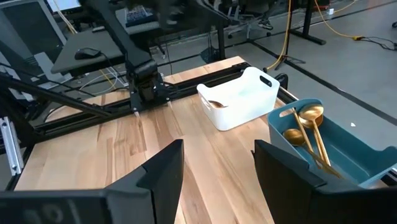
On which side, left or right, of the fingers is the teal bin at (x=347, y=155)?
Confirmed: right.
How much further along its pointing direction must the tool tip go to reach the level of the teal bin at (x=347, y=155)?
I'd say 0.254 metres.
What's the image-vertical offset of the teal bin at (x=347, y=155) from the gripper's line in the wrist camera?
The teal bin at (x=347, y=155) is 0.170 metres down.
